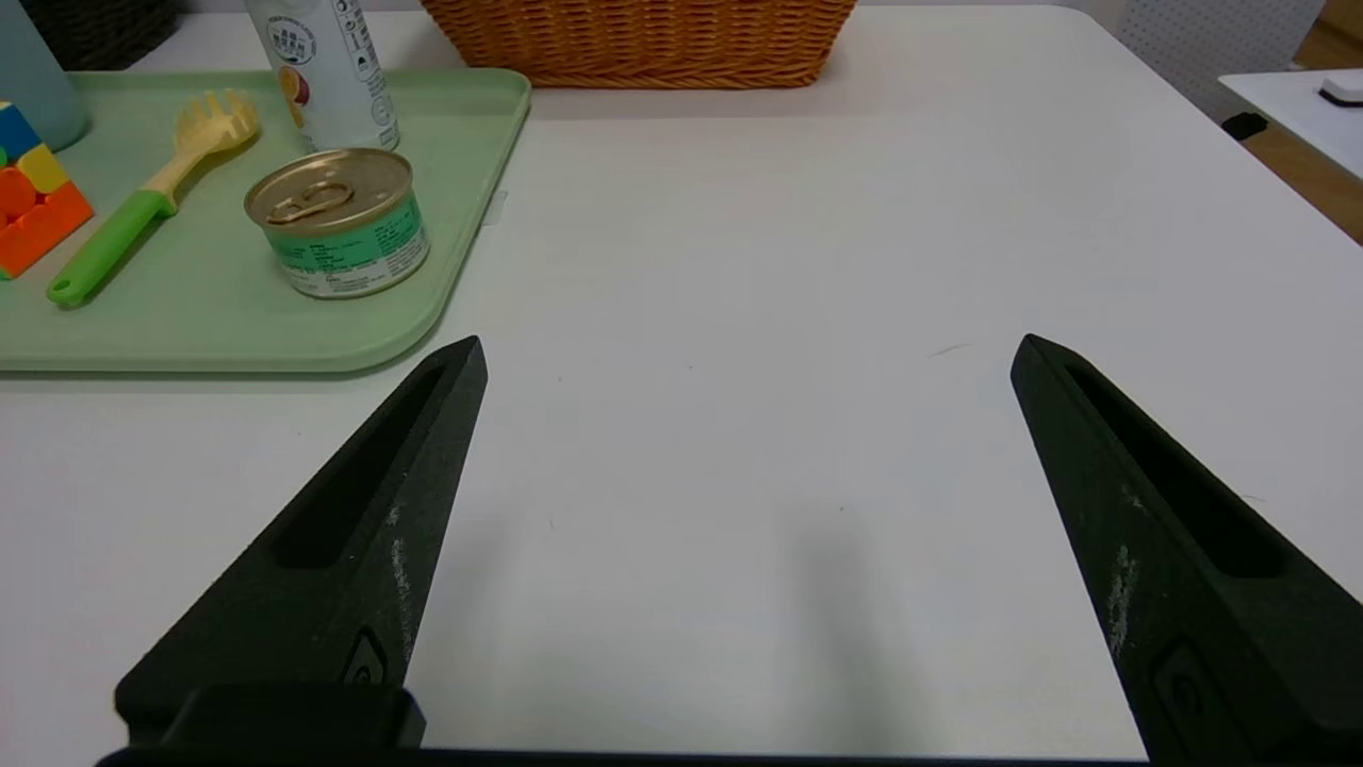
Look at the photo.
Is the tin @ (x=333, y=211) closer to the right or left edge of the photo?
left
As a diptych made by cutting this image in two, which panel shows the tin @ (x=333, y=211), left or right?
left
